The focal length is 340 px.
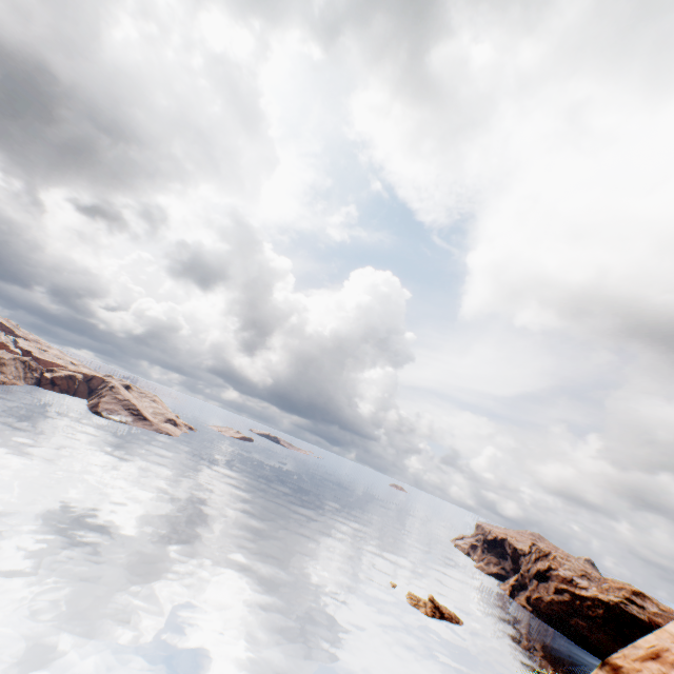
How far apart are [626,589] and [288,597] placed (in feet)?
242

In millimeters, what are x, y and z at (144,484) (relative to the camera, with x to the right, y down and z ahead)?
(-37783, 29088, 66250)

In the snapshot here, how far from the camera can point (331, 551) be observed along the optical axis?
7069 cm

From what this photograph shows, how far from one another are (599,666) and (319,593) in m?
34.1

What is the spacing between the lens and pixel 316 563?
6106cm

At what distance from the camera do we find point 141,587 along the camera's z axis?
36188 millimetres

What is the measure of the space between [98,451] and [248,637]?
2375 inches

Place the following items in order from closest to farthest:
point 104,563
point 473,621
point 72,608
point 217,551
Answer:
point 72,608
point 104,563
point 217,551
point 473,621

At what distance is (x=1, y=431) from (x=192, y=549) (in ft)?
157

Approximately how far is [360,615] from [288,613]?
13.0m

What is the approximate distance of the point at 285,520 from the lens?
79.2 m

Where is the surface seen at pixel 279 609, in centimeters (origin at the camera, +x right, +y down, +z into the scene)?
(-720, 3416, 4228)

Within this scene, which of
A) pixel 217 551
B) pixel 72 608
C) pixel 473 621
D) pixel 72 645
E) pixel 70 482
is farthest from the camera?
pixel 473 621

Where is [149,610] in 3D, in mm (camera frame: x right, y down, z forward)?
(-18547, 26964, 33250)

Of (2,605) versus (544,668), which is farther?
(544,668)

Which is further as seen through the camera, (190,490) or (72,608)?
(190,490)

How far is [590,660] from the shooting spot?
67000 mm

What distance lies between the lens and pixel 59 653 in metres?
25.2

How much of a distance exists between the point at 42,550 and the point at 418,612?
55.9 metres

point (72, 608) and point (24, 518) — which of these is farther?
point (24, 518)

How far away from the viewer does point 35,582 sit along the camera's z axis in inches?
1221

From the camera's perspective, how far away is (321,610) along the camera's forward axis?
45969 mm

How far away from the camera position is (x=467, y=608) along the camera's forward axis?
68.9 m
